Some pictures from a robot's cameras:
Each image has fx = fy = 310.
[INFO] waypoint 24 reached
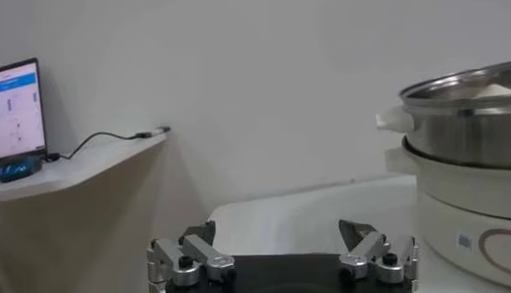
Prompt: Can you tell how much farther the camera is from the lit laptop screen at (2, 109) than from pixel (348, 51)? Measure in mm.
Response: 133 millimeters

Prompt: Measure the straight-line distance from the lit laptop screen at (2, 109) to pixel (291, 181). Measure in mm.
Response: 762 millimeters

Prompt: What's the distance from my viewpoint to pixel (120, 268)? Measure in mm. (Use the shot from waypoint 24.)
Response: 907 millimeters

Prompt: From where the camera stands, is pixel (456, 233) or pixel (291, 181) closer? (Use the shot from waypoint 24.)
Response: Pixel (456, 233)

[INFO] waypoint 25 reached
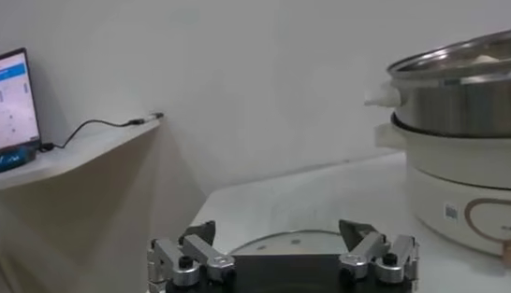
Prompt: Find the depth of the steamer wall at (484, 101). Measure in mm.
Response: 288 millimeters

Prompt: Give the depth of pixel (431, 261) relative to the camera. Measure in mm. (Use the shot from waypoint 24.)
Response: 399 millimeters

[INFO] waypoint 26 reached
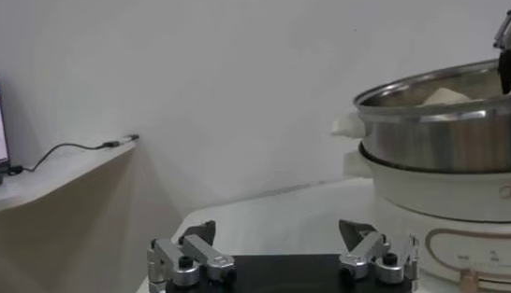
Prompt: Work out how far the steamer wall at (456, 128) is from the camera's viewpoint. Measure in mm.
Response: 292 millimeters

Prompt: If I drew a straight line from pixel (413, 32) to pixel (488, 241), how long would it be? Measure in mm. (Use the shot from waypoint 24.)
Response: 464 millimeters

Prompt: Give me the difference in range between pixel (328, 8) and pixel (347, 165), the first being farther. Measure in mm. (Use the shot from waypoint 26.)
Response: 206 millimeters

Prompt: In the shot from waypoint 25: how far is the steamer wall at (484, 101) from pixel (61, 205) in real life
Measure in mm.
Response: 1022 millimeters

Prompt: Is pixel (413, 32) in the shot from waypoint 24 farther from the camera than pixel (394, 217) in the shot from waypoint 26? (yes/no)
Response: Yes

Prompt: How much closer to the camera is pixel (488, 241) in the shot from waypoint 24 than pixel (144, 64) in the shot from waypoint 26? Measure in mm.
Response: 406 millimeters

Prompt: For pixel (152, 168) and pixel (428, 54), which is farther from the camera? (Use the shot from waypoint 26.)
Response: Pixel (152, 168)

